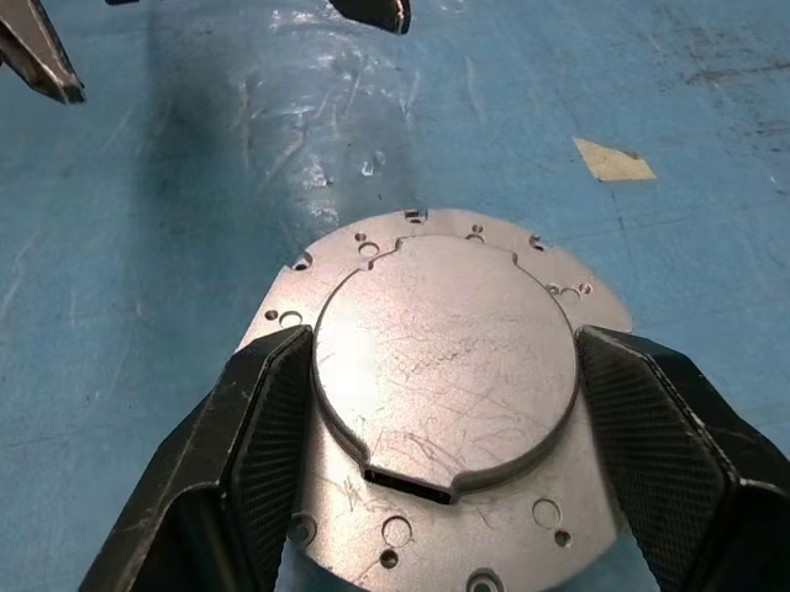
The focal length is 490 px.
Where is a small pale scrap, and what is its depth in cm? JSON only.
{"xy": [607, 163], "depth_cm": 19.7}
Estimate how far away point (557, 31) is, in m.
0.255
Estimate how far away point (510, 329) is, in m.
0.098
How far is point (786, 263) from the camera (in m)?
0.167
